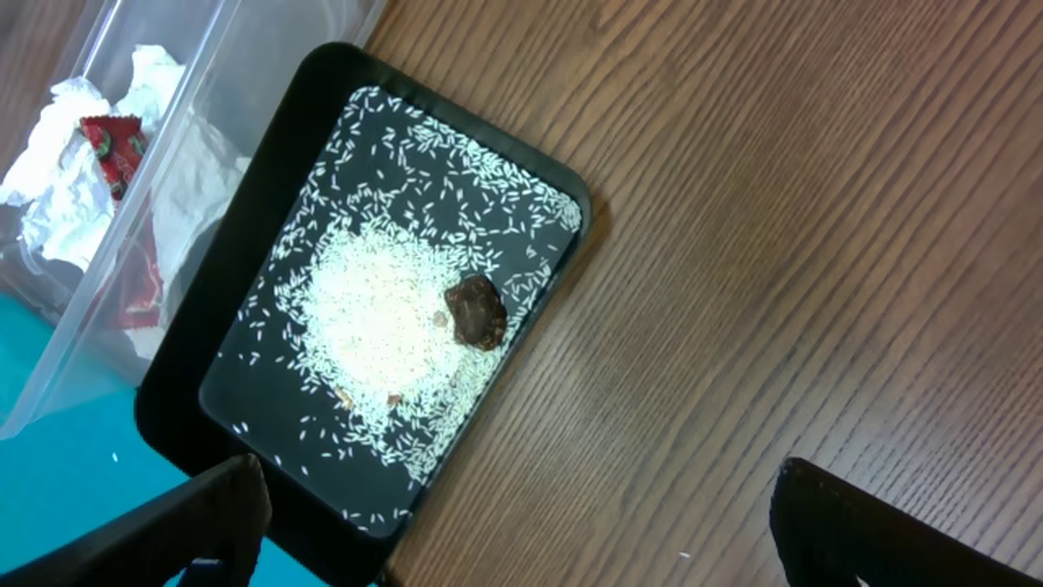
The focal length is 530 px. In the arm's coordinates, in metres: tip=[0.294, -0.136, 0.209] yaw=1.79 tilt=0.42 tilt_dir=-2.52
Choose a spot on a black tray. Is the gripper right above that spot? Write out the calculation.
Black tray: pixel (212, 390)
Where the gripper would land: (583, 335)
Offset right in the picture ≈ -0.252 m
Offset up in the picture ≈ -0.044 m
Picture right, in the arm's axes = (cos(yaw), sin(yaw)) = (cos(1.79), sin(1.79)) = (-0.217, 0.976)
Picture up, in the arm's axes = (-sin(yaw), cos(yaw)) = (-0.976, -0.217)
Move = offset right · picture right + offset up · picture up = -0.252 · (-0.217, 0.976) + (-0.044) · (-0.976, -0.217) = (0.098, -0.236) m
Goal = tip + move = (0.294, -0.136) + (0.098, -0.236) = (0.392, -0.372) m
Distance to move = √(0.098² + (-0.236)²) = 0.256 m
Lined up (within 0.02 m)? 0.256 ≥ 0.02, so no
